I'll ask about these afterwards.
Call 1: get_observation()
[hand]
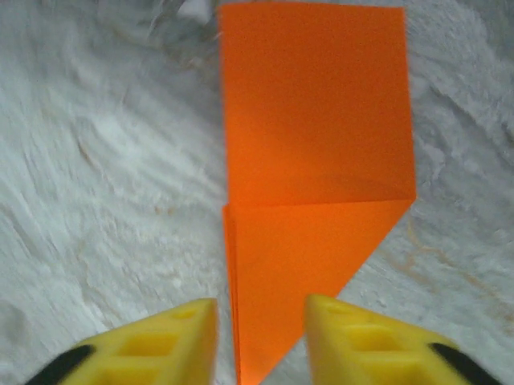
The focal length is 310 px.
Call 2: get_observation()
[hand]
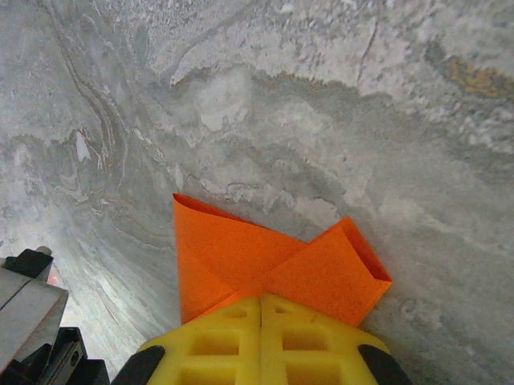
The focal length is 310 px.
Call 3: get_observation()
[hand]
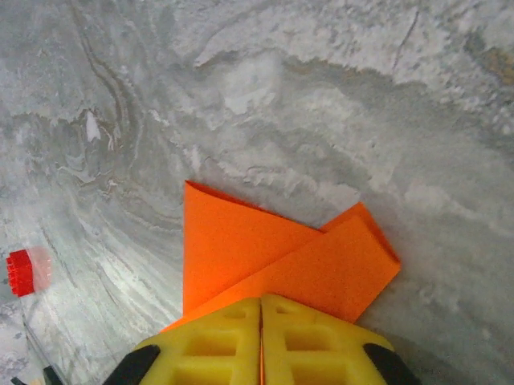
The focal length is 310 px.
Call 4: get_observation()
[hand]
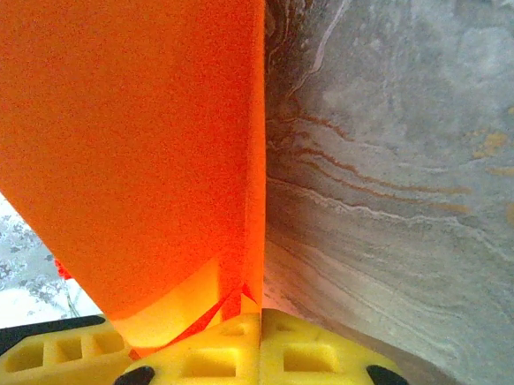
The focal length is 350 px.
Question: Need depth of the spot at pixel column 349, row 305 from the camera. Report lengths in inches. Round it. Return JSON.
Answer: {"estimate_in": 3}

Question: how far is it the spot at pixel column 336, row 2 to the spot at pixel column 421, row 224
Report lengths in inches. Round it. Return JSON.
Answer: {"estimate_in": 2}

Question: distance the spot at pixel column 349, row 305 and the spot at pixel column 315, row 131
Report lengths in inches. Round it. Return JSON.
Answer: {"estimate_in": 2}

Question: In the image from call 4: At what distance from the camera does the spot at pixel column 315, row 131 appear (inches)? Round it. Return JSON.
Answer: {"estimate_in": 3}

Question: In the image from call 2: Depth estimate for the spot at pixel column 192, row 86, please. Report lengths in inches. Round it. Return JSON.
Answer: {"estimate_in": 4}

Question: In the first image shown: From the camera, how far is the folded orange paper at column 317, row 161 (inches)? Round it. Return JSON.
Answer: {"estimate_in": 6}

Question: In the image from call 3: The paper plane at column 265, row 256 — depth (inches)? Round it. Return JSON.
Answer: {"estimate_in": 4}

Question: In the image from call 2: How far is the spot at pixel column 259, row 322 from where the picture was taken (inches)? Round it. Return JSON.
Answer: {"estimate_in": 3}

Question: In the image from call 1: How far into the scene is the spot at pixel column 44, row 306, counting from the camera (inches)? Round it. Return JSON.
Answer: {"estimate_in": 7}

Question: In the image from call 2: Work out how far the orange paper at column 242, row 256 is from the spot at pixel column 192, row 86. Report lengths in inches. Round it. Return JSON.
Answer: {"estimate_in": 2}

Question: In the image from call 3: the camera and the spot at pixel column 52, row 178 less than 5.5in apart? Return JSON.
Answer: {"estimate": false}

